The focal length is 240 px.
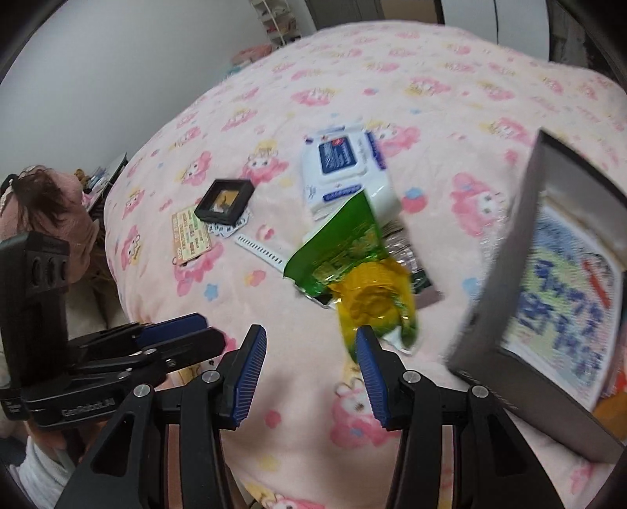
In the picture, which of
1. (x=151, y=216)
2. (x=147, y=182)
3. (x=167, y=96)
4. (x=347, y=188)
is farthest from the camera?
(x=167, y=96)

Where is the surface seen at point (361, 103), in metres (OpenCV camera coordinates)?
(0.090, -0.293, 0.353)

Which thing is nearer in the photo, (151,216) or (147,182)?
(151,216)

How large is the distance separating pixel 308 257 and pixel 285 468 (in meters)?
0.20

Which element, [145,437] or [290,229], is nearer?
[145,437]

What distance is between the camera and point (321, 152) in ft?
0.97

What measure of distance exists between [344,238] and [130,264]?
14.65 inches

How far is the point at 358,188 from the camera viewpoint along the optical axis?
0.25 m

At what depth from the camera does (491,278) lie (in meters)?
0.16

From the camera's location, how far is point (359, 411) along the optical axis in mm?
169

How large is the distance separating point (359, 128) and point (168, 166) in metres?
0.41

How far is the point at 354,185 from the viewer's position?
252 mm

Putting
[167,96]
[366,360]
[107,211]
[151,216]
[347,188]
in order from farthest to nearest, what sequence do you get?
1. [167,96]
2. [107,211]
3. [151,216]
4. [347,188]
5. [366,360]

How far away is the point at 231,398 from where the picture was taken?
6.8 cm

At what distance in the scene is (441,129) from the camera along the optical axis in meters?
0.28

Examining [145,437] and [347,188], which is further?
[347,188]

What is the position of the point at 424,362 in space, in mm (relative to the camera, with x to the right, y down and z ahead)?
(95, 79, 174)

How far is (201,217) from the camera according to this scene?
0.31 meters

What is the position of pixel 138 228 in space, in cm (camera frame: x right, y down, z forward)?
(-32.9, -7.5, 37.1)

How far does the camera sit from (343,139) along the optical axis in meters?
0.29

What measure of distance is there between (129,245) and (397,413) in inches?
19.20

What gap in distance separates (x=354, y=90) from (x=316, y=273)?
1.311 feet

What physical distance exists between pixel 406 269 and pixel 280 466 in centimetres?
21.4
